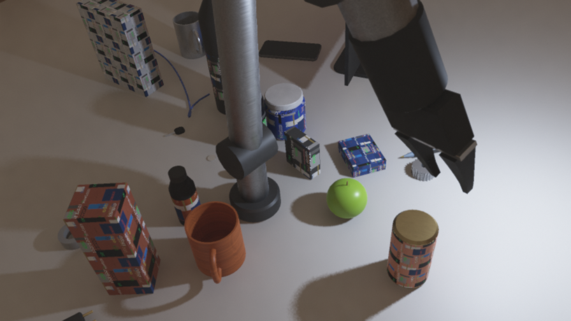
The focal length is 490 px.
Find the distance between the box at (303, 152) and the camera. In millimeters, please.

About 922 mm

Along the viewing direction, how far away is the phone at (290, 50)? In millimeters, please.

About 1288 mm

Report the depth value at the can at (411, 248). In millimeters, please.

About 694 mm

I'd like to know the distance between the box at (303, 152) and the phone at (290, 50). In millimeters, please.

About 459 mm

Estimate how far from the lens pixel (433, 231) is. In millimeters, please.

About 697 mm

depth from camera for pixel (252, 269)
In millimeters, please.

About 817 mm

